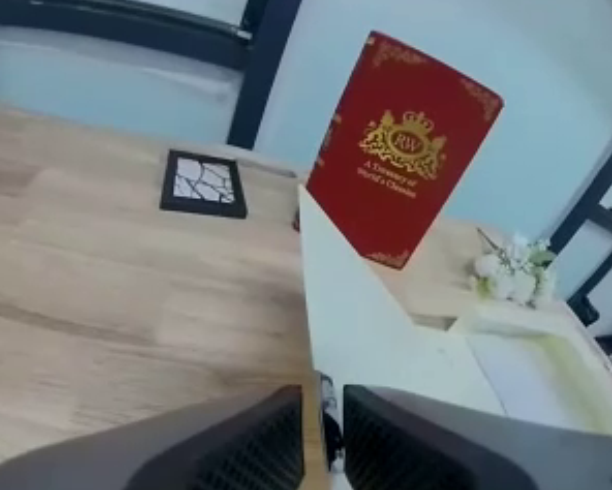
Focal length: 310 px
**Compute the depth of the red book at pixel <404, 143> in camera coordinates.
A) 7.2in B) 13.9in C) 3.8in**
B

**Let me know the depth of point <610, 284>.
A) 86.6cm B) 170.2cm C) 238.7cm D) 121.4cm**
B

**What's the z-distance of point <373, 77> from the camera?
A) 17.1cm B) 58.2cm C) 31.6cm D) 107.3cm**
C

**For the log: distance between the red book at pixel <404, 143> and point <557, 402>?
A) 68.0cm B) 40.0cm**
B

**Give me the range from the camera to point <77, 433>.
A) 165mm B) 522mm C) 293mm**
A

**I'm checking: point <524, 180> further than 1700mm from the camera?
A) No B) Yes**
A

